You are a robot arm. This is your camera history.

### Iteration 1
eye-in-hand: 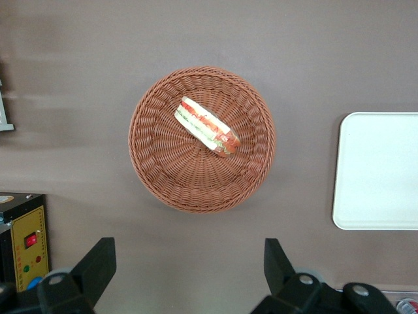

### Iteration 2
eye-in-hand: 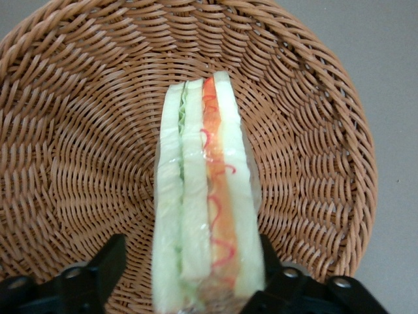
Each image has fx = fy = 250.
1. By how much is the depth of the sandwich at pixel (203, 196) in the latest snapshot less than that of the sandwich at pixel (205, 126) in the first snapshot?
325 millimetres.

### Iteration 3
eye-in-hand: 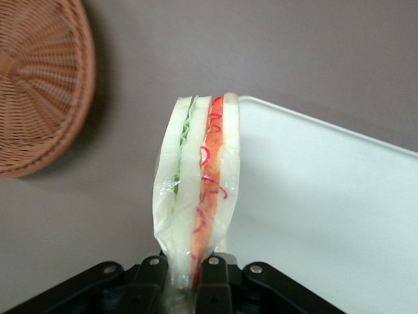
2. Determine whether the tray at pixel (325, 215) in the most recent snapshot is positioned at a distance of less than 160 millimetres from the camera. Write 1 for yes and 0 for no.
0

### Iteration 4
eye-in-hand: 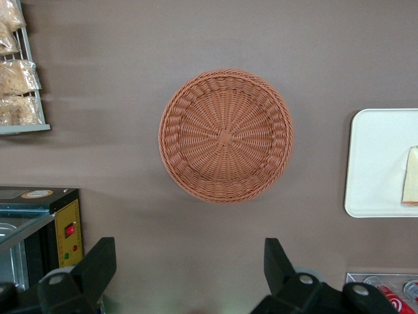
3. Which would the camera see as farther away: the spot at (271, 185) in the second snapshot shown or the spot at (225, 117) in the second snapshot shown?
The spot at (271, 185) in the second snapshot shown.
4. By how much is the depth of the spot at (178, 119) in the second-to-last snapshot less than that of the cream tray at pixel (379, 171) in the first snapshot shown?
393 millimetres.
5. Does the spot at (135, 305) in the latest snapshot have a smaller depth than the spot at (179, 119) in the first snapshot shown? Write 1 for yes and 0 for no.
0
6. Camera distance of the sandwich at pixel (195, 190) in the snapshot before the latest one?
136 millimetres.
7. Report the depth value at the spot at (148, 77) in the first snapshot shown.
538 millimetres.
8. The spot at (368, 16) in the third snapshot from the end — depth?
213 millimetres.
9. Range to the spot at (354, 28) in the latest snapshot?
558 millimetres.
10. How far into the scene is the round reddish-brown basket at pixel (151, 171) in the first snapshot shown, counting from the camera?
538 millimetres.
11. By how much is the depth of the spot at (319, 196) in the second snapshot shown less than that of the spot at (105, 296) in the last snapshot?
491 millimetres.
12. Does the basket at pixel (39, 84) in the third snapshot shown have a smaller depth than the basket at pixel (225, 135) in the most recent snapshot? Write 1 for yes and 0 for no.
1
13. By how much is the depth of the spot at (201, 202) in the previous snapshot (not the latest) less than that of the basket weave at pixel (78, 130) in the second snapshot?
78 millimetres.
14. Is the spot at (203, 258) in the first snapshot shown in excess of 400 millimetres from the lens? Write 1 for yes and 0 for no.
1
